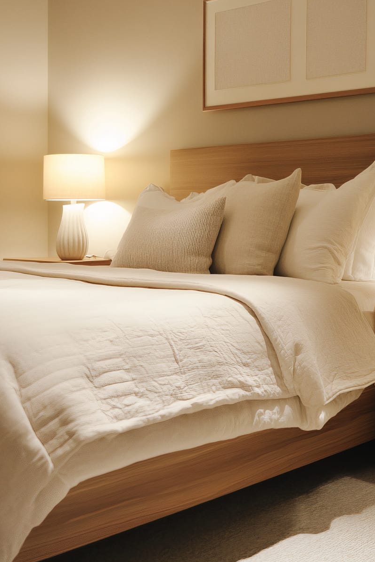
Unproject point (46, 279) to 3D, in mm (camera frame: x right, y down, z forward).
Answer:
(-509, -7, 2405)

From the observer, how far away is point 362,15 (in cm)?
292

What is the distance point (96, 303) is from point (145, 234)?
1.17 m

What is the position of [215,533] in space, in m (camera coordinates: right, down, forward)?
(0.08, 0.71, 1.89)

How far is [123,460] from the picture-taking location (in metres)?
1.46

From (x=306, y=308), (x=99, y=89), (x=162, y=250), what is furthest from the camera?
(x=99, y=89)

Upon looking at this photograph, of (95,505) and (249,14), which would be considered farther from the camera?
(249,14)

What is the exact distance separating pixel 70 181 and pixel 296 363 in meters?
2.48

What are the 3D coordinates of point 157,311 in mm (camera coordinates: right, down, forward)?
(-75, 77, 1681)

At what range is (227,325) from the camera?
1.77 m

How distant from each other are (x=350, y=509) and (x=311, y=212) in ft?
3.60

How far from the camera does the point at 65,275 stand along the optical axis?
2.42m

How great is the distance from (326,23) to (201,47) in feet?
2.74

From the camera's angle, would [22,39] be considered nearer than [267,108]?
No

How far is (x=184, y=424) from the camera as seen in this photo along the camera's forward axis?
159 cm

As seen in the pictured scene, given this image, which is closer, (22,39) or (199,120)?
(199,120)

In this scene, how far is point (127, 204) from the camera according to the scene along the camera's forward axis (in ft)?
13.6

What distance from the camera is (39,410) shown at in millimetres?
1335

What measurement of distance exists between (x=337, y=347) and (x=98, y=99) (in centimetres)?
282

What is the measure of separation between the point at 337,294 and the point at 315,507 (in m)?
0.67

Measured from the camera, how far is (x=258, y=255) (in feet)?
8.29

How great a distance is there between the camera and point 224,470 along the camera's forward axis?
1846mm

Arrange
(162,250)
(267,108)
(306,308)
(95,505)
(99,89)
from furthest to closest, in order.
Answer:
(99,89) > (267,108) > (162,250) > (306,308) > (95,505)
